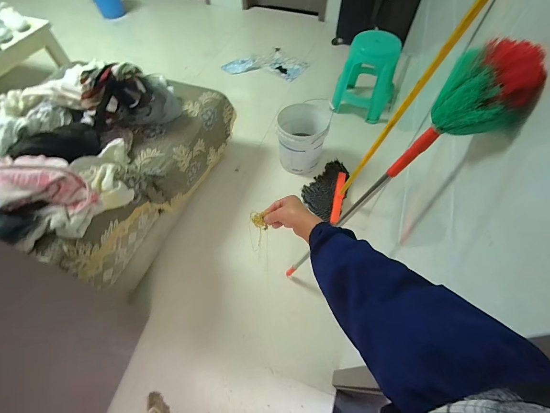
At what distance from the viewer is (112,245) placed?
1000mm

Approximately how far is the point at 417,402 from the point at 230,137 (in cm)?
172.3

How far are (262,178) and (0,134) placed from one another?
4.000 ft

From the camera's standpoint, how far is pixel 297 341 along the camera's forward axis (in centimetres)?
118.4

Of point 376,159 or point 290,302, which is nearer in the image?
point 290,302

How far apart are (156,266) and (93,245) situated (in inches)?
17.10

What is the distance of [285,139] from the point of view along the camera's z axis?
1.462 m

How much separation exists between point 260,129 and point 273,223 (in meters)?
1.510

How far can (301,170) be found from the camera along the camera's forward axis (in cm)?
163.8

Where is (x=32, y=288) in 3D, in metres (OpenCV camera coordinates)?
(-0.634, 0.214, 0.708)

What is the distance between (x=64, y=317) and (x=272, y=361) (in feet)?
2.562

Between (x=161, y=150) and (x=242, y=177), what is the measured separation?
0.534 meters

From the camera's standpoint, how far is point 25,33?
186.6 cm

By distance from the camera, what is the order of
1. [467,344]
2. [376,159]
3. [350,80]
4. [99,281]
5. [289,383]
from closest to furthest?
[467,344]
[99,281]
[289,383]
[376,159]
[350,80]

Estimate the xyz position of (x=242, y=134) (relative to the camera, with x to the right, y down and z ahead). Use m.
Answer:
(-0.233, -0.519, 1.946)

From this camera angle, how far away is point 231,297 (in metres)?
1.309

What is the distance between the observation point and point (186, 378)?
1.149m

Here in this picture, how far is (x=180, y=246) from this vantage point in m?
1.359

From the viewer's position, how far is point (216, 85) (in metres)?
2.176

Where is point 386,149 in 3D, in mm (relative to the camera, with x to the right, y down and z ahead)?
(635, -327, 1542)

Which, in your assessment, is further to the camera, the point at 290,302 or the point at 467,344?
the point at 290,302

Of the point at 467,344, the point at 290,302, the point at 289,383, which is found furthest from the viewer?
the point at 290,302

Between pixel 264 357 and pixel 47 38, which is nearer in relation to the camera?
pixel 264 357
